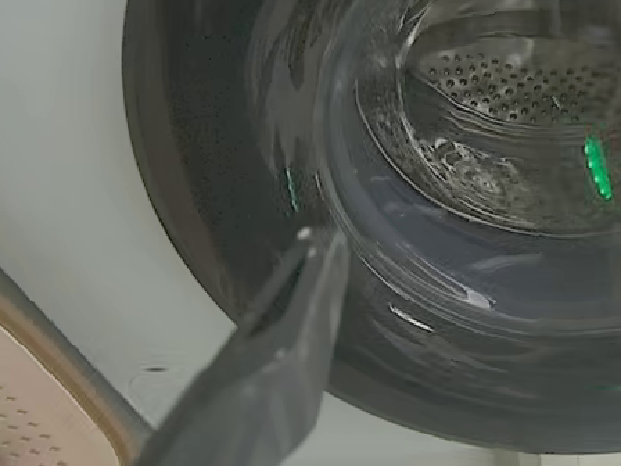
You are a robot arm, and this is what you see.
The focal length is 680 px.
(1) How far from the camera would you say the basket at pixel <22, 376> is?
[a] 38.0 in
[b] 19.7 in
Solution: [b]
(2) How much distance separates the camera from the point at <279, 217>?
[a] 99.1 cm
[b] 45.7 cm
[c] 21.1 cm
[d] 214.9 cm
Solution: [b]
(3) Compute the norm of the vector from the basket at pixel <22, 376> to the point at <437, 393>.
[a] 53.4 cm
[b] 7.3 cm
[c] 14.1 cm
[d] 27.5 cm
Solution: [d]
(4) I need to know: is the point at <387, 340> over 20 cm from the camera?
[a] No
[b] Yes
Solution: [b]
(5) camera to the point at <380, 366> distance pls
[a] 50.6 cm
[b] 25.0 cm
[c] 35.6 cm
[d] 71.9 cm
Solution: [a]
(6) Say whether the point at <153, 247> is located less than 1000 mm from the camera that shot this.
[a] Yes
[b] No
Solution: [a]
